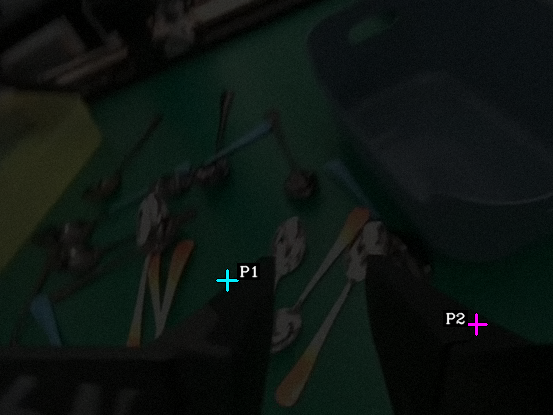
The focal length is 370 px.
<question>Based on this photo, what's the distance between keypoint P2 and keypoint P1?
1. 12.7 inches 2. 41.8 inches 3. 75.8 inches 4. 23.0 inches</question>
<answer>1.</answer>
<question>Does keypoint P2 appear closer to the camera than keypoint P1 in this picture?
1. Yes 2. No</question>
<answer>1.</answer>
